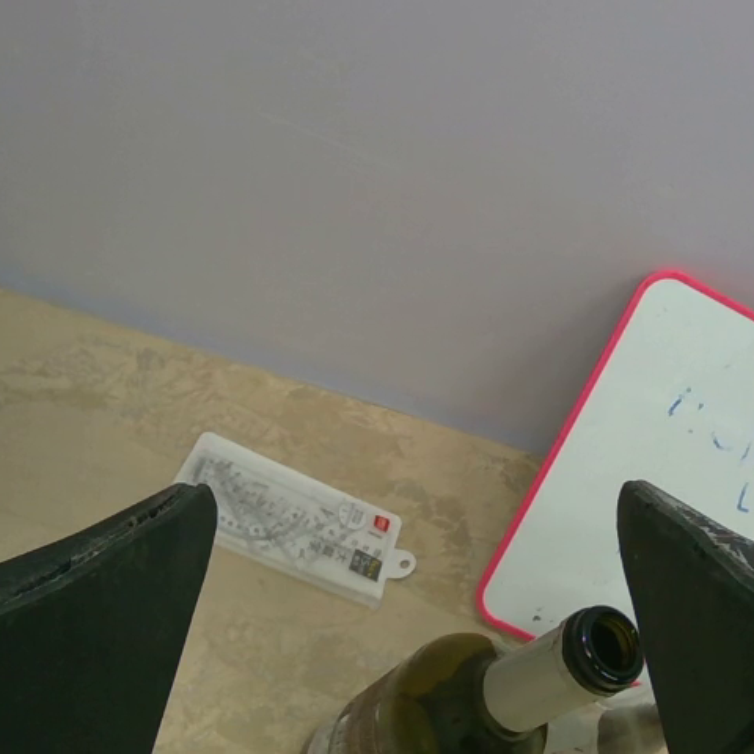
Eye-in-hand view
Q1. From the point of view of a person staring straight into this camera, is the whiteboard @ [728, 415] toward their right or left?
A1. Left

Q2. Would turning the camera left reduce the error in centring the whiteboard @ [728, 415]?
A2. No

